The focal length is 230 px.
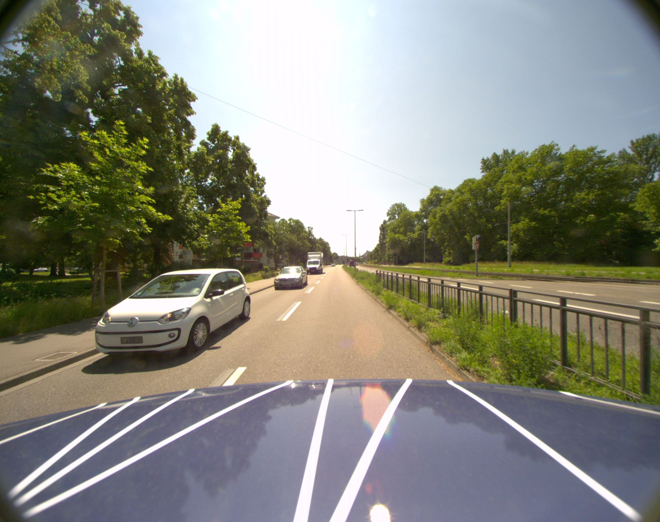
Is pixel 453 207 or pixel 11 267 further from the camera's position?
pixel 453 207

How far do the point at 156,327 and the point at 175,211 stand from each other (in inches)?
553

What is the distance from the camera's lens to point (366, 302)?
9.33m

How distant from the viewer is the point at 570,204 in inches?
1649

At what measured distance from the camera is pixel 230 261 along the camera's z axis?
24.3 m

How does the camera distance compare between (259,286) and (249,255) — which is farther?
(249,255)

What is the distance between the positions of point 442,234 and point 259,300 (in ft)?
181

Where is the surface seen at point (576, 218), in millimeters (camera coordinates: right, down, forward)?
(48404, -8812, 45753)

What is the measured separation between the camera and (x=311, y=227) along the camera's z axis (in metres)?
75.1

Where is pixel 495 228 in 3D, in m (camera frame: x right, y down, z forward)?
(34.40, -7.29, 48.55)

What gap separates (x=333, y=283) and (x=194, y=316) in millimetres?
14678

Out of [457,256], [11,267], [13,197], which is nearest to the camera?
[11,267]

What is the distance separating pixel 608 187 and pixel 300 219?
6125 cm

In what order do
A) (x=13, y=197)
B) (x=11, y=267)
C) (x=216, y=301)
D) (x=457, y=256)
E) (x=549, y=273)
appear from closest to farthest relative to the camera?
(x=216, y=301)
(x=11, y=267)
(x=13, y=197)
(x=549, y=273)
(x=457, y=256)

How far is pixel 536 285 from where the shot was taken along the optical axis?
13.9 meters

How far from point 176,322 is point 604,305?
1278 centimetres

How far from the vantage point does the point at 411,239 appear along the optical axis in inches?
2991

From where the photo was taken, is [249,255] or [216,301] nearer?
[216,301]

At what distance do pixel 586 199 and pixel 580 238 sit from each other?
6177 millimetres

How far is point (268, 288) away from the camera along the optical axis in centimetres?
1564

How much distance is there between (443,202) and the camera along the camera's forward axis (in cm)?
6348

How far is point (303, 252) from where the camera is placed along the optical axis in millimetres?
71768

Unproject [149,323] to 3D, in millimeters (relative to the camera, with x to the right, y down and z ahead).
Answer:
(-2978, 979, 3804)
